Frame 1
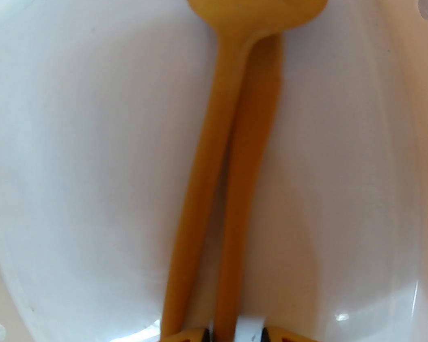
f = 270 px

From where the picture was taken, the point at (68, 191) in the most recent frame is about 0.085 meters away.
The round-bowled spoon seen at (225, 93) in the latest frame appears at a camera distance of 0.071 meters.
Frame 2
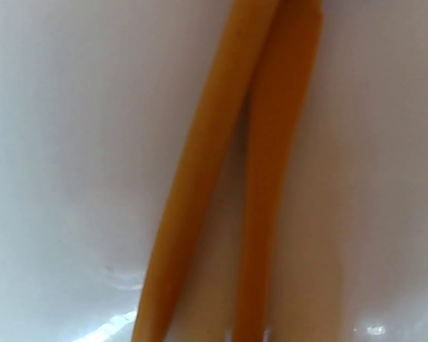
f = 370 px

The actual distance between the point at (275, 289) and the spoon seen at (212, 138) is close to 0.038 meters.
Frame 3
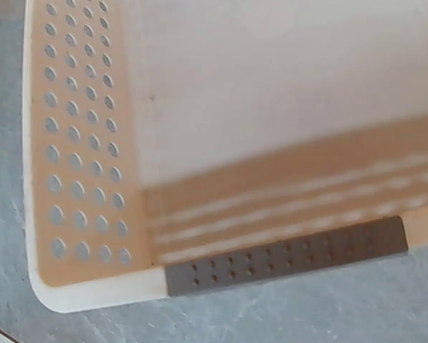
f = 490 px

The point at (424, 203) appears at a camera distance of 0.206 meters.
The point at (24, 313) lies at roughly 0.292 meters from the camera.
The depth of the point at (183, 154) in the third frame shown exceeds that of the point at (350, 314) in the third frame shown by 0.056 meters.
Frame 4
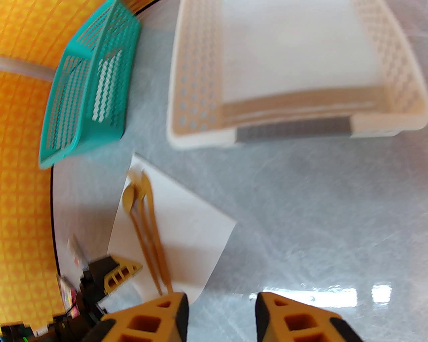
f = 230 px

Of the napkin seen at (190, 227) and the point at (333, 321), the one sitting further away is the napkin seen at (190, 227).
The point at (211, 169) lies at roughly 0.261 meters from the camera.
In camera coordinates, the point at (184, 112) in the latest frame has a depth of 0.200 meters.
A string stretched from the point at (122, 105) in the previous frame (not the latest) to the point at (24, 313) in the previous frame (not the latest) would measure 0.151 meters.
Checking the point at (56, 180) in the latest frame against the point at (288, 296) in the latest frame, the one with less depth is the point at (288, 296) in the latest frame.
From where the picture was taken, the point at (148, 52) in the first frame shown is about 0.077 meters away.
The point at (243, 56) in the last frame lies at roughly 0.242 meters from the camera.
